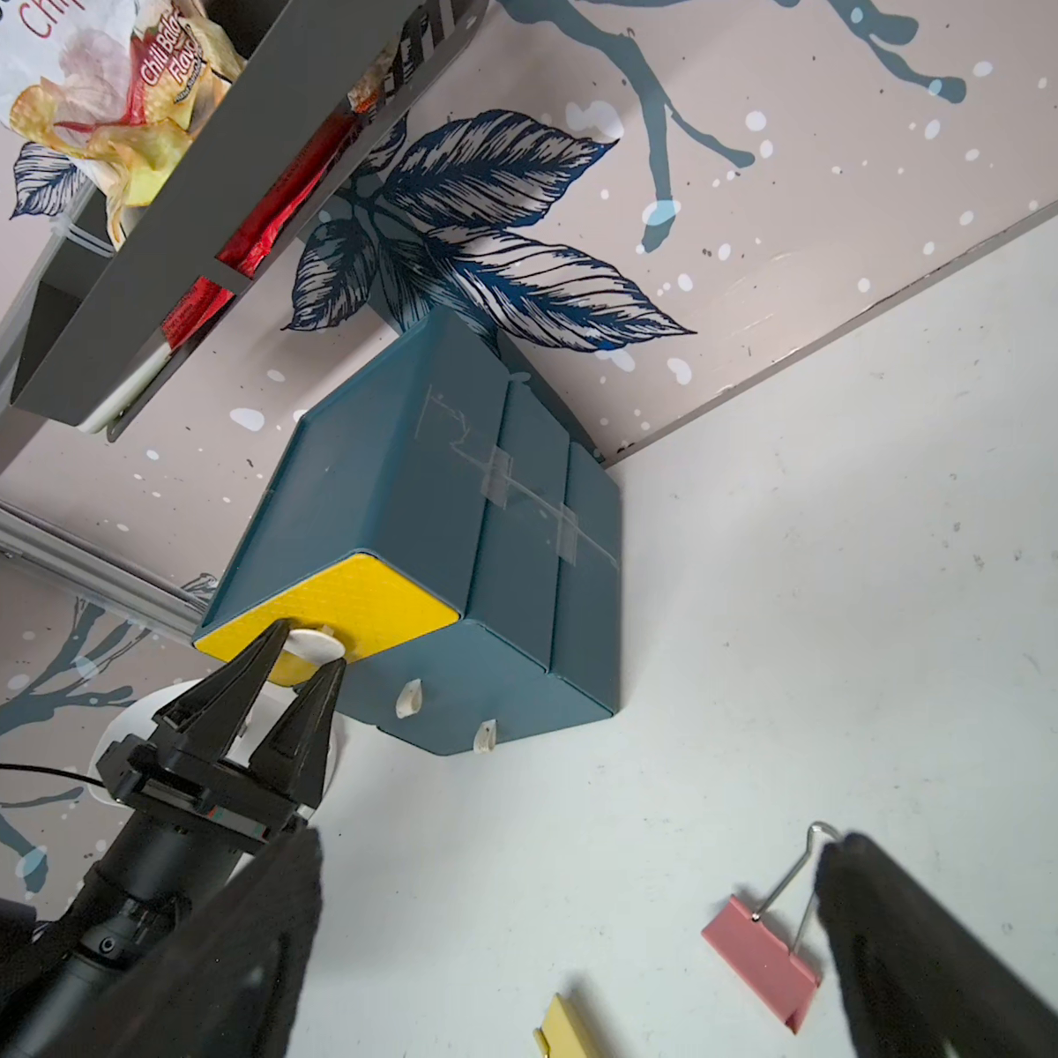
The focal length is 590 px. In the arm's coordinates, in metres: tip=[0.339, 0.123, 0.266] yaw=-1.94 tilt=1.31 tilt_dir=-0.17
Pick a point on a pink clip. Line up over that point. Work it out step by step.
Pink clip: pixel (758, 963)
Spot straight below the gripper: (943, 1042)
Gap right in the picture ≈ -0.072 m
Gap up in the picture ≈ 0.032 m
Picture right, in the arm's axes = (cos(yaw), sin(yaw)) = (cos(-1.94), sin(-1.94)) = (-0.361, -0.933)
Picture up, in the arm's axes = (-sin(yaw), cos(yaw)) = (0.933, -0.361)
Move = gap right · picture right + gap up · picture up = -0.072 · (-0.361, -0.933) + 0.032 · (0.933, -0.361) = (0.056, 0.056) m
Goal = tip + move = (0.339, 0.123) + (0.056, 0.056) = (0.395, 0.179) m
Length of the move = √(0.056² + 0.056²) = 0.079 m
Lined up to begin with (within 0.02 m)? 0.079 ≥ 0.02, so no
